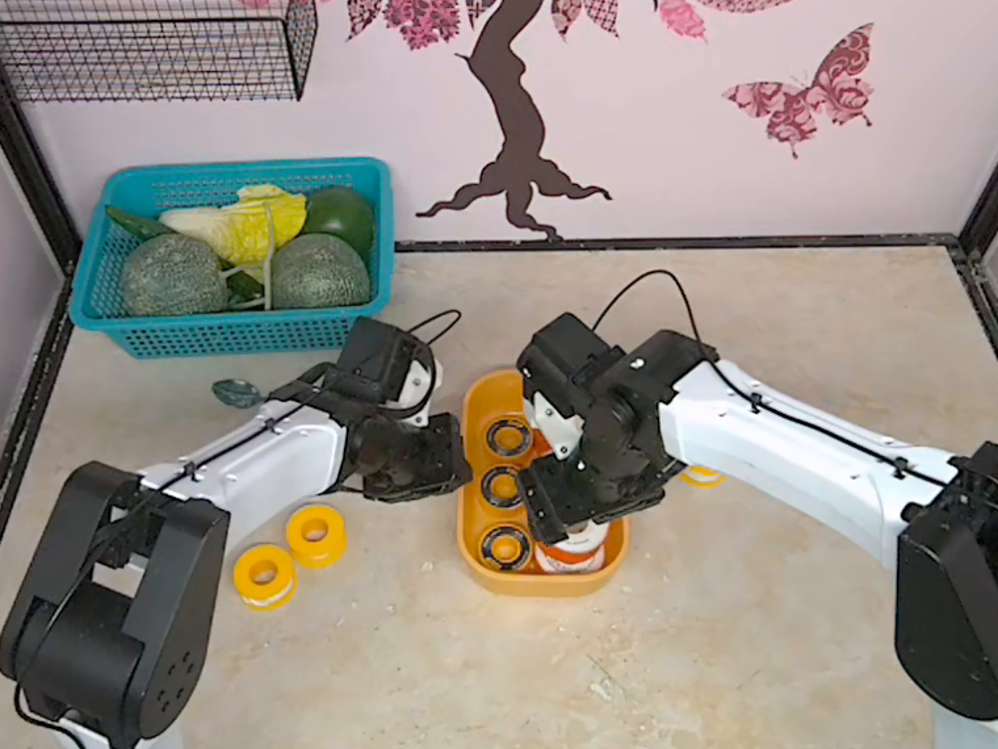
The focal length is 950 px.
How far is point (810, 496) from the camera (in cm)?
56.6
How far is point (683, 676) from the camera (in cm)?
88.4
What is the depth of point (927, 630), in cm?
51.3
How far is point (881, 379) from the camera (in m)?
1.11
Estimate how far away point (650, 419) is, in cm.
64.1
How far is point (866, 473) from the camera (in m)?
0.54
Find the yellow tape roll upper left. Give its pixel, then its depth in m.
(318, 536), 0.959 m
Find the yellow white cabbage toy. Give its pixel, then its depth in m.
(244, 233), 1.131 m
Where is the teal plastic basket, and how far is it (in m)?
(105, 317), 1.087 m
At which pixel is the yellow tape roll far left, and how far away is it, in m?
(264, 578), 0.933 m
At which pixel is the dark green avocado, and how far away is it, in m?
(343, 210), 1.158 m
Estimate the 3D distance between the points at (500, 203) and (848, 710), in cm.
70.7
